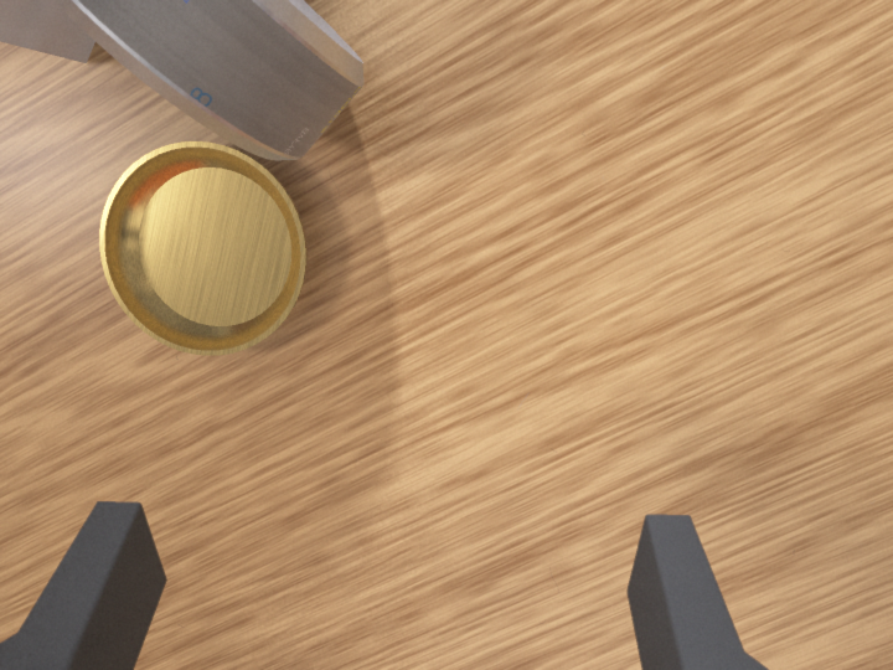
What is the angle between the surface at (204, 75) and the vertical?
54°.
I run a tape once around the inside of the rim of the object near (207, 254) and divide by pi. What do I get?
0.07m.
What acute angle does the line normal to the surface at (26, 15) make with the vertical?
90°.
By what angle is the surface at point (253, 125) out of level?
58°.
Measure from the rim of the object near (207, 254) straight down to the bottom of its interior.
0.01m.
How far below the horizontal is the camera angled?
77°.
